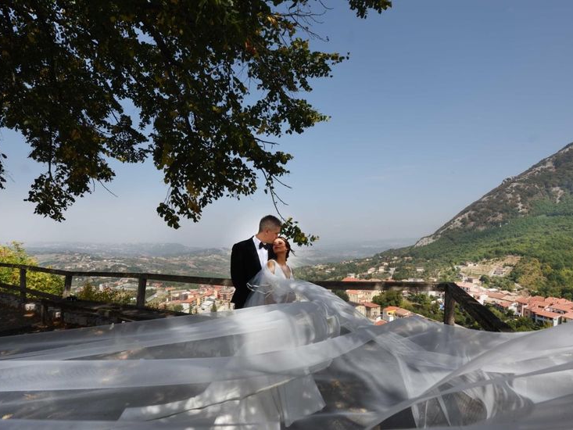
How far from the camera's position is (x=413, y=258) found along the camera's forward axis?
24.9 meters

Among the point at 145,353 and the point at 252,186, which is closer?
the point at 145,353

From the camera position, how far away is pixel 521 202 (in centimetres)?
4351

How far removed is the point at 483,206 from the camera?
43075mm

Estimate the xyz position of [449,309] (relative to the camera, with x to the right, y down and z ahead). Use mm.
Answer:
(1853, 1073, 3599)

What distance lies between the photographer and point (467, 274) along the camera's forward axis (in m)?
20.3

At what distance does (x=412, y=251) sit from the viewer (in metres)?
29.4

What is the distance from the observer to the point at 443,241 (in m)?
35.4

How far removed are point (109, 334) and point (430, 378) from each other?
5.59 feet

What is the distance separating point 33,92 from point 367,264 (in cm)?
1802

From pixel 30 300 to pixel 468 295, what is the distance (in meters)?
9.25

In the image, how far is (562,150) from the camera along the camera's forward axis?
55828 millimetres

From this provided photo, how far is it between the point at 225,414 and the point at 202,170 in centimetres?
311

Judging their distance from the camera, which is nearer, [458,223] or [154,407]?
[154,407]

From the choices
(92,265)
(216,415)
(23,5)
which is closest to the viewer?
(216,415)

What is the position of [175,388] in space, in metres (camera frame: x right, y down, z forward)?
(-0.47, 0.74, 1.44)

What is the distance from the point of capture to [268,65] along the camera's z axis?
17.4 feet

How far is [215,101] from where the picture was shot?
4.72 m

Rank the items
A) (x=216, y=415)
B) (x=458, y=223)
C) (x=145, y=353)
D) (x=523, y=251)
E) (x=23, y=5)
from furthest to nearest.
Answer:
(x=458, y=223) → (x=523, y=251) → (x=23, y=5) → (x=145, y=353) → (x=216, y=415)

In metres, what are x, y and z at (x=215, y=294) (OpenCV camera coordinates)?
(-1.01, 1.14, 4.82)

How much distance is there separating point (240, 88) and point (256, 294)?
12.7 ft

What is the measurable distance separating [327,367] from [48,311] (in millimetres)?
6490

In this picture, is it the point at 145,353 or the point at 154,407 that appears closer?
the point at 154,407
